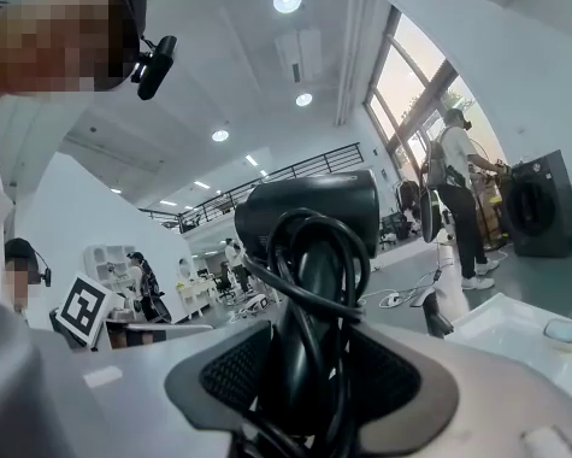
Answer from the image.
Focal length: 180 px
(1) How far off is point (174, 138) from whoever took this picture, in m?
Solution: 5.383 m.
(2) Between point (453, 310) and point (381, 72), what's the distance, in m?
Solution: 5.413 m.
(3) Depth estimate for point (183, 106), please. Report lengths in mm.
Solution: 4433 mm.
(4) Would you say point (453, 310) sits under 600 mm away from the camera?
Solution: No.
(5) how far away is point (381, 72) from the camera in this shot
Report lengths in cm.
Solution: 344.7 cm.
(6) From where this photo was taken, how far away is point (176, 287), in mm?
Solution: 4024 mm.
